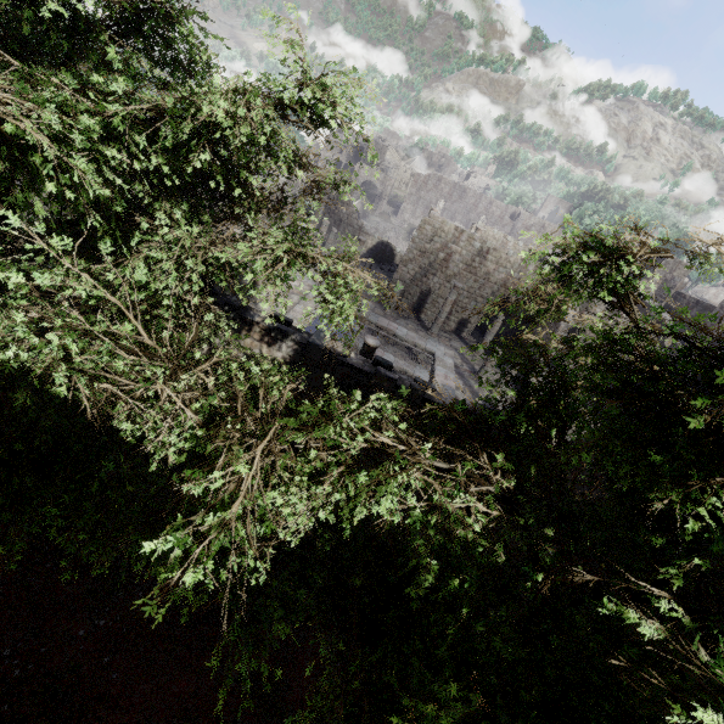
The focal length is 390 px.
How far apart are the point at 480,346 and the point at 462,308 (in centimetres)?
2375

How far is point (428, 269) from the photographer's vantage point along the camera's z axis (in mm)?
28236

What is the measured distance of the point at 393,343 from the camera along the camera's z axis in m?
24.3

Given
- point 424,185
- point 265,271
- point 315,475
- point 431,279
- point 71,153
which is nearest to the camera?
point 315,475

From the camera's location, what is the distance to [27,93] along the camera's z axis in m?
4.18

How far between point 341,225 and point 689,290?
81.3m

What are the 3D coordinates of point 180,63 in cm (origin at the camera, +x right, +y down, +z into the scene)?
(-269, -443, 575)

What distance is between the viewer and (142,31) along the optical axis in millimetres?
5027

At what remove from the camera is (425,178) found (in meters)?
70.7

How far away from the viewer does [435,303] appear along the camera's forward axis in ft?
95.9

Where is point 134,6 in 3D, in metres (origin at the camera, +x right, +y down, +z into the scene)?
(-2.95, -4.62, 5.02)

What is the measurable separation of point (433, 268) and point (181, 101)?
24499 mm

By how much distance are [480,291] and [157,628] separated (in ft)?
85.1

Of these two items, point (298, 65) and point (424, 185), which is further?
point (424, 185)

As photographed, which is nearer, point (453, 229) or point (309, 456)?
point (309, 456)

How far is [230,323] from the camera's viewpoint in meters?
9.52

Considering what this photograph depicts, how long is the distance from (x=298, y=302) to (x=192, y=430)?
19.2 m

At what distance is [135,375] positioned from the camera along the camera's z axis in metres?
4.53

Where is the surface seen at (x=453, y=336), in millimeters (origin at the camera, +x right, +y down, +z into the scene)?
(6795, -1897, 29042)

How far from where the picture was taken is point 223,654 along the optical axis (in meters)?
9.27

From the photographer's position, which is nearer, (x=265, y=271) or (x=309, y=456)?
(x=309, y=456)

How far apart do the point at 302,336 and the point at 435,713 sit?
869 cm

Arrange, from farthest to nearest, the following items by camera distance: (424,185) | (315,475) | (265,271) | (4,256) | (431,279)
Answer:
(424,185)
(431,279)
(4,256)
(265,271)
(315,475)
